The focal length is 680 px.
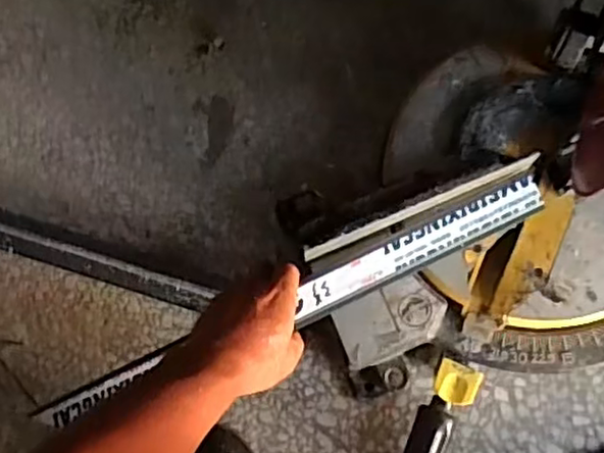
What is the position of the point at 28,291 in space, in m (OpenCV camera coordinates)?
(-0.282, 0.067, 0.691)

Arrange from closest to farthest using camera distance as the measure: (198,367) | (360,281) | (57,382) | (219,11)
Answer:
(198,367), (360,281), (57,382), (219,11)

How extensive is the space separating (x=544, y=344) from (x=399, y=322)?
130 mm

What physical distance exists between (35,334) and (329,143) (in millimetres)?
360

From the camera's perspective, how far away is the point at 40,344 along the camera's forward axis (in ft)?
2.237

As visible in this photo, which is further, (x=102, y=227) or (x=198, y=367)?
(x=102, y=227)

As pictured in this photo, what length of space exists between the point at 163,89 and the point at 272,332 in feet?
1.046

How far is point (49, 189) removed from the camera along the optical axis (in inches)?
27.97

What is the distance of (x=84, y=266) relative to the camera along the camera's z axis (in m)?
0.693

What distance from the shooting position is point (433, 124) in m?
0.636

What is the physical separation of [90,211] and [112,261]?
62mm

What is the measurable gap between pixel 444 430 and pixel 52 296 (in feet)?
1.338

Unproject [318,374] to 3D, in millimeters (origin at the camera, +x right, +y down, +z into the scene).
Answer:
(16, 148, 674)

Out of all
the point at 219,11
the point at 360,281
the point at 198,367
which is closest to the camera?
the point at 198,367

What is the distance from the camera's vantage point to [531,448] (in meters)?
0.644

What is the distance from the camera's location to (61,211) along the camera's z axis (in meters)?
0.705

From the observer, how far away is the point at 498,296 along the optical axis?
60.8 cm

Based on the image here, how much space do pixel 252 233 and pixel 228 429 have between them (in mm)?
198

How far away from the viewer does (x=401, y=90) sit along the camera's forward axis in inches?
28.58

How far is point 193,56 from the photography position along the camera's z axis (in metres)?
0.732

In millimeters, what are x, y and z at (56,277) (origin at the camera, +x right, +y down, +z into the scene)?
(-254, 53, 694)

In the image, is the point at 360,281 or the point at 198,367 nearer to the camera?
the point at 198,367

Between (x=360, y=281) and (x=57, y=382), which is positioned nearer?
(x=360, y=281)
